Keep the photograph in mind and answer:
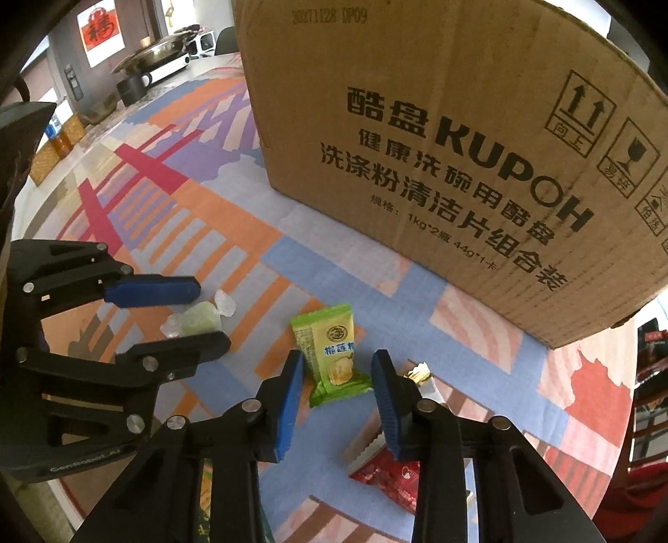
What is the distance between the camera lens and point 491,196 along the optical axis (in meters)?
0.080

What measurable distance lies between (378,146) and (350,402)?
0.117 metres

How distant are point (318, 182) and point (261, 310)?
7.9cm

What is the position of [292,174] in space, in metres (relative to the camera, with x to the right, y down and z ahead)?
(-0.028, -0.069, 0.145)

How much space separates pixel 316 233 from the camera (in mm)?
160

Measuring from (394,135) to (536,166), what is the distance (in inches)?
2.12

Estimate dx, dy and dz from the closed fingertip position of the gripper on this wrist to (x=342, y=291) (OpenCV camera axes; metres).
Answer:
(0.002, -0.034, 0.013)

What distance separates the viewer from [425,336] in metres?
0.130

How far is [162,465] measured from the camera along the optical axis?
0.047 metres

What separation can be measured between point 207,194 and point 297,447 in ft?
0.629

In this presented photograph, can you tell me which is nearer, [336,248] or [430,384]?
[430,384]

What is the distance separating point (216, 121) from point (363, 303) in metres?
0.291

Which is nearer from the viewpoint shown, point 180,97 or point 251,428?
point 251,428

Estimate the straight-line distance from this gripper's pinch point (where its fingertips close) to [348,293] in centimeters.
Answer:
3.6

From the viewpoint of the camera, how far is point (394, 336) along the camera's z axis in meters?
0.131

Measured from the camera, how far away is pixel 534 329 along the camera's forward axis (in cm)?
11.8

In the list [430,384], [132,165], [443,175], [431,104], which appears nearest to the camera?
[431,104]

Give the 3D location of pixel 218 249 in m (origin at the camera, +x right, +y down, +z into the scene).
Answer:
(-0.079, -0.025, 0.156)

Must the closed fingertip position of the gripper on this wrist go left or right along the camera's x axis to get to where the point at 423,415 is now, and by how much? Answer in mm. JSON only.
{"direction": "right", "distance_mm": 26}

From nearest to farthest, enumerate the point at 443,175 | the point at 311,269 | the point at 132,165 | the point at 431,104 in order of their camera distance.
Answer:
1. the point at 431,104
2. the point at 443,175
3. the point at 311,269
4. the point at 132,165

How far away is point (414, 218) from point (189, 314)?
5.09 inches

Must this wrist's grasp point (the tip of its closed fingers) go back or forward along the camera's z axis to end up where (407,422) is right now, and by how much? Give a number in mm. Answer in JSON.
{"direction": "back", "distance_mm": 58}

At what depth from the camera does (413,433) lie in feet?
0.224

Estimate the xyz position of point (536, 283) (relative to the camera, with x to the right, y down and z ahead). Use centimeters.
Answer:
(9.3, -0.2, 9.5)

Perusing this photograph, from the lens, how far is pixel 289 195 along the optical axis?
0.555ft

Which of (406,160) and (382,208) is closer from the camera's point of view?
(406,160)

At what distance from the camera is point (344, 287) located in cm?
14.3
